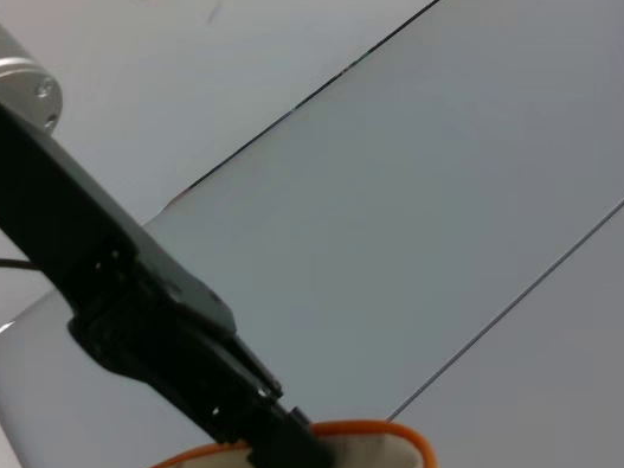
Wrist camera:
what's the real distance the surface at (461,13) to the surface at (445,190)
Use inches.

It comes to 11.9 in.

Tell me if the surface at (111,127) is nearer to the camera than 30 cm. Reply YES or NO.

NO

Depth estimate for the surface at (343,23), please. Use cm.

It's 90.2 cm away.

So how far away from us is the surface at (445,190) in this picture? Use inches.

Close to 28.6 in.

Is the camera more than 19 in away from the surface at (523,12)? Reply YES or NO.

YES

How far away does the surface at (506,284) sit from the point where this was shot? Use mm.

That's 626 mm.

